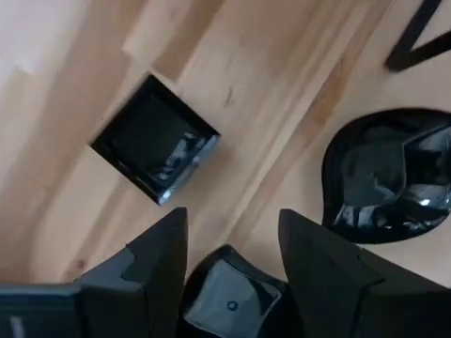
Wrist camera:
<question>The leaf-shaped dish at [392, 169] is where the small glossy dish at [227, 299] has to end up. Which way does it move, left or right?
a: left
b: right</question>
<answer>b</answer>
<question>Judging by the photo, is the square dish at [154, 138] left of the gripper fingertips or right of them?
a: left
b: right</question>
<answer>a</answer>
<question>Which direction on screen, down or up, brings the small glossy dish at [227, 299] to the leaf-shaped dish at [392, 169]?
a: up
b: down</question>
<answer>a</answer>
